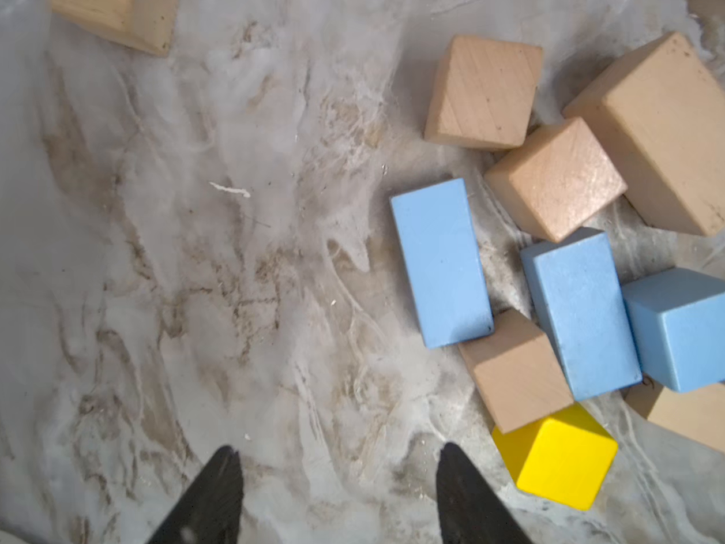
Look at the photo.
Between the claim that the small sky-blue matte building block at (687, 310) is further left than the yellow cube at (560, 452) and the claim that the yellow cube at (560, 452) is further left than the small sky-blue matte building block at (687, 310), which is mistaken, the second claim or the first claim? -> The first claim.
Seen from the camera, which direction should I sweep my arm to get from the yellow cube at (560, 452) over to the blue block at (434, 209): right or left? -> Left.
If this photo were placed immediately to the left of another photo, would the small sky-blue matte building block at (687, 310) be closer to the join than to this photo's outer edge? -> Yes.
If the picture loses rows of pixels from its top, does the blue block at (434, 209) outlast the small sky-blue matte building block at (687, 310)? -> No.
